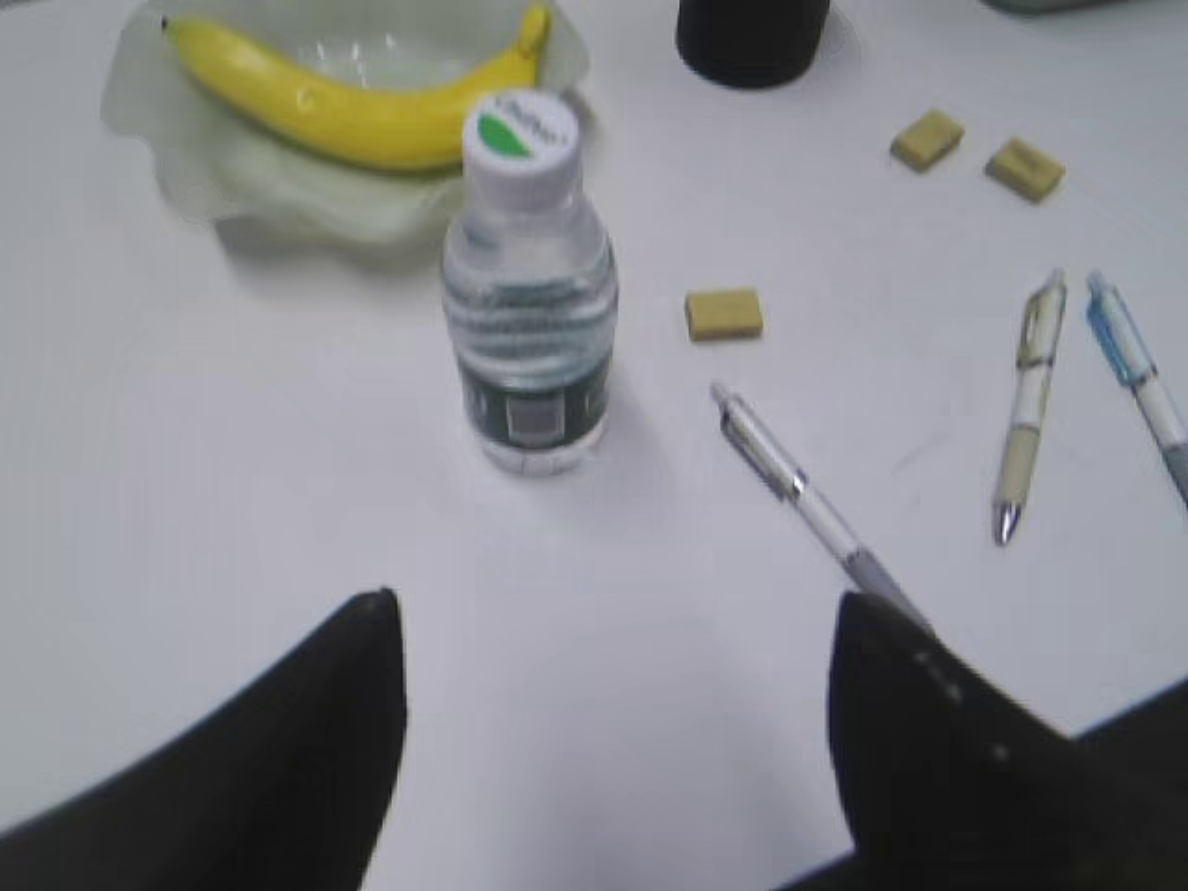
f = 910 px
- Which of the bottle at column 529, row 279 or the olive-yellow eraser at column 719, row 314 could be photographed in full against the smaller backdrop?
= the olive-yellow eraser
- Held at the same distance in front of a wrist camera, which would block less of the view, the olive-yellow eraser or the bottle at column 529, row 279?
= the olive-yellow eraser
- In the camera image, which way should you move to go from the bottle at column 529, row 279 toward the beige pen at column 1045, row 307, right or left?
= right
- For a person standing opposite the camera and facing it, which side of the beige pen at column 1045, row 307 is the grey-white pen at column 745, row 427 on from their point of view, left or right?
= right
- Suppose the bottle at column 529, row 279 is pushed on its left side, camera view. Does it slide toward the olive-yellow eraser?
= yes
- To get the bottle at column 529, row 279 sharp after focusing on the olive-yellow eraser, would the focus have to move farther out?
= no
